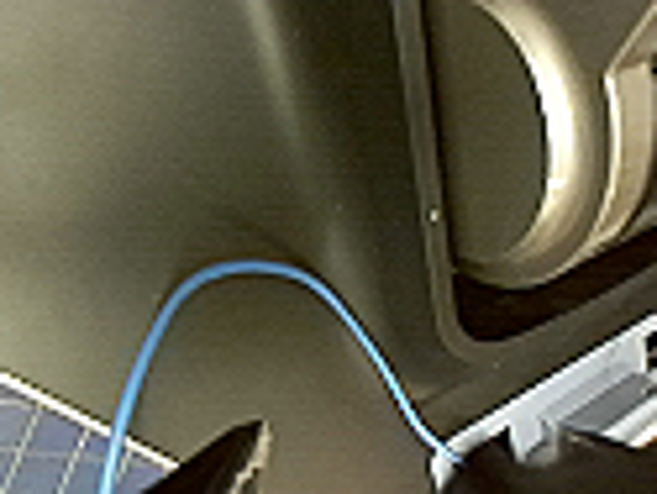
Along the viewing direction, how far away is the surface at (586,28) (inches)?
4.9
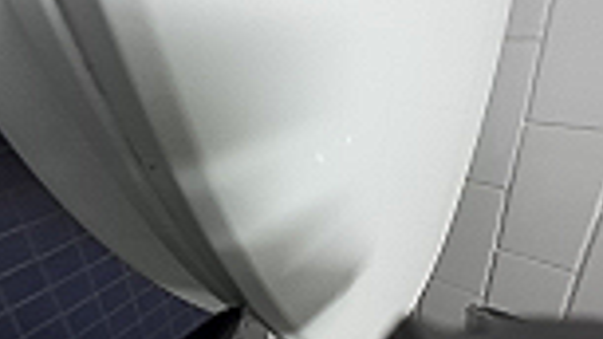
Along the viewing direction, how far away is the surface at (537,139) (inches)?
14.8
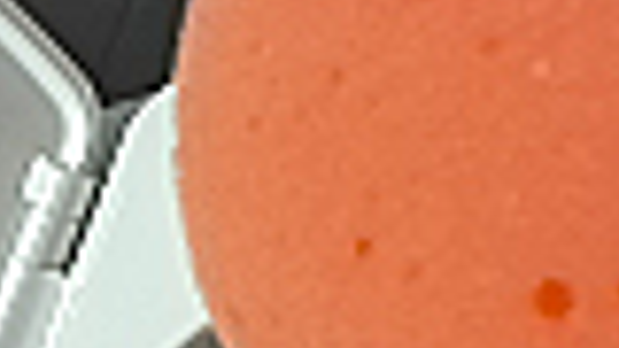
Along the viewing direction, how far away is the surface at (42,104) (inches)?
12.2
